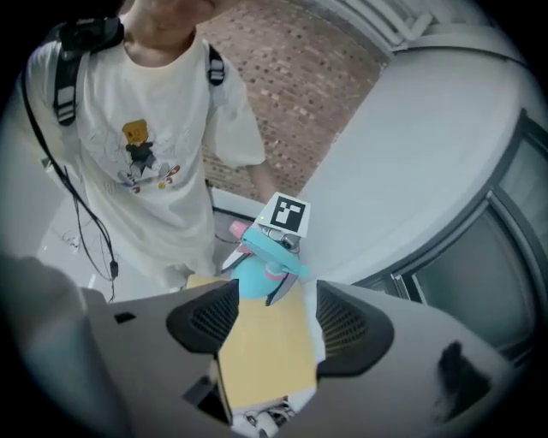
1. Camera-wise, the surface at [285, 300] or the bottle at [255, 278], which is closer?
bottle at [255, 278]
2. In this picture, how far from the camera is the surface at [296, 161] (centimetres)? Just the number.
132.5
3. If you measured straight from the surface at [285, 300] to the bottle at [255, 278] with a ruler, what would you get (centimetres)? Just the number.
58.6
